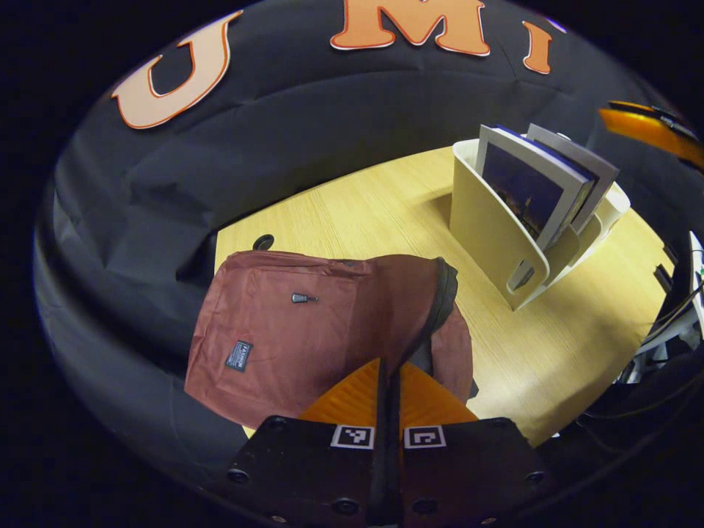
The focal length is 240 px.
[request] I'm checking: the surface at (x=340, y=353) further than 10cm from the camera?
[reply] yes
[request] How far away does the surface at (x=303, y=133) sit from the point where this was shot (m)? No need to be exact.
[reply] 0.42m
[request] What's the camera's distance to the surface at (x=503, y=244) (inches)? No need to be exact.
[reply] 11in
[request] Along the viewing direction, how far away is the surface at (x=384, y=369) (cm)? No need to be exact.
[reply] 12cm
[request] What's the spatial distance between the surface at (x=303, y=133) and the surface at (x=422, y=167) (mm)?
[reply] 332mm
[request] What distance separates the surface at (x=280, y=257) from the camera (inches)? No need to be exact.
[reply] 14in
